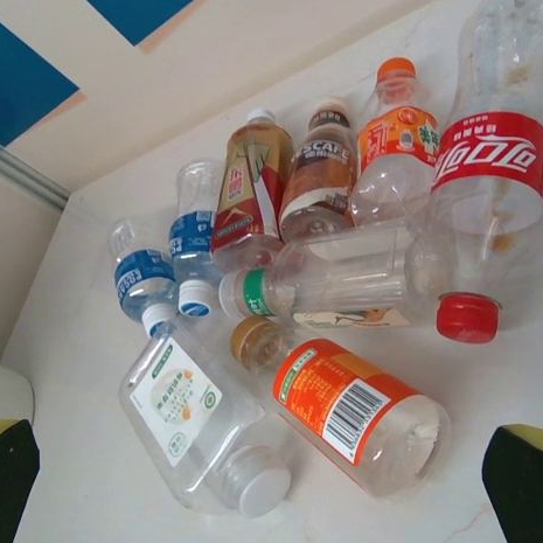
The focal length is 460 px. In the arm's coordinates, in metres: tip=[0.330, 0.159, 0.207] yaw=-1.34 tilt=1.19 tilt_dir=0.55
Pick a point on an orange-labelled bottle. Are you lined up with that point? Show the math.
Orange-labelled bottle: at (355, 411)
Spot straight below the gripper: (505, 536)
Gap right in the image ≈ -0.041 m
Gap up in the image ≈ 0.053 m
Image right, in the arm's axes = (cos(yaw), sin(yaw)) = (cos(-1.34), sin(-1.34)) = (0.229, -0.973)
Image up, in the arm's axes = (-sin(yaw), cos(yaw)) = (0.973, 0.229)
Move = gap right × image right + gap up × image up = -0.041 × (0.229, -0.973) + 0.053 × (0.973, 0.229) = (0.042, 0.052) m
Goal = tip + move = (0.330, 0.159) + (0.042, 0.052) = (0.372, 0.211) m
Length of the move = √(0.042² + 0.052²) = 0.067 m
Lined up (within 0.02 m)? 0.067 ≥ 0.02, so no
